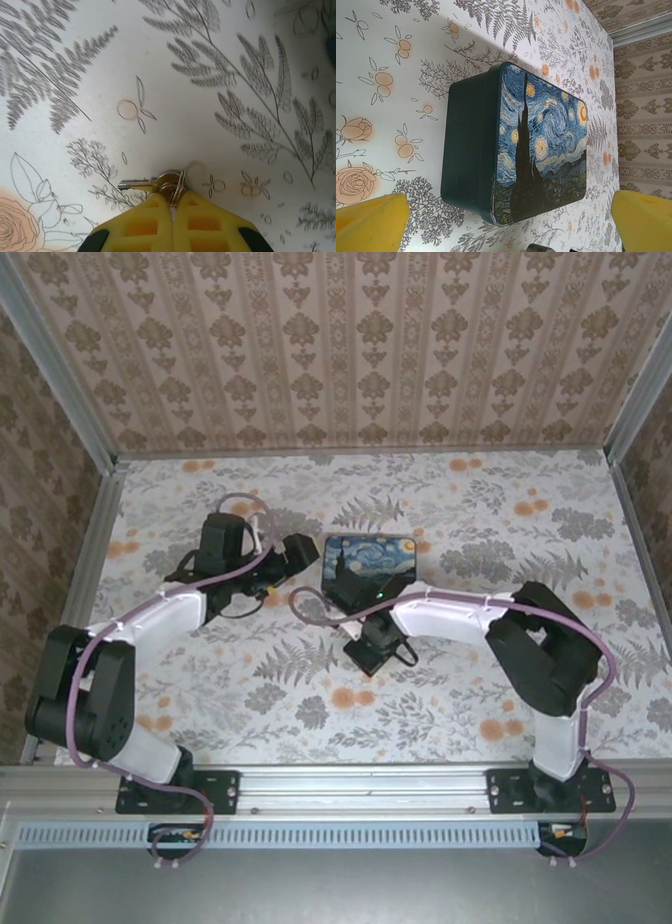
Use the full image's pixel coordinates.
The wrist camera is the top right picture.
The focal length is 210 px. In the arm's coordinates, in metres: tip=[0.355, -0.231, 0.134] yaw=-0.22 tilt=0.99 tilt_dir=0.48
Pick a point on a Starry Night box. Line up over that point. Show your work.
Starry Night box: at (541, 141)
Going straight down, the gripper lands at: (403, 180)
Offset right in the image ≈ 0.094 m
Offset up in the image ≈ 0.030 m
Image right, in the arm's axes = (cos(yaw), sin(yaw)) = (cos(-0.22), sin(-0.22)) = (0.976, -0.218)
Image up, in the arm's axes = (-sin(yaw), cos(yaw)) = (0.218, 0.976)
Move = offset right × image right + offset up × image up = 0.094 × (0.976, -0.218) + 0.030 × (0.218, 0.976) = (0.098, 0.009) m
Target = tip + move = (0.355, -0.231) + (0.098, 0.009) = (0.453, -0.222) m
Distance to move = √(0.098² + 0.009²) = 0.098 m
Lined up to begin with (within 0.02 m)? 0.098 ≥ 0.02, so no
